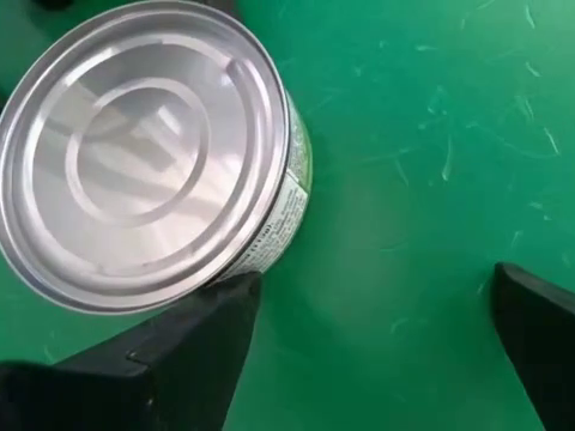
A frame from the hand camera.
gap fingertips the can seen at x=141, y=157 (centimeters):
7.4
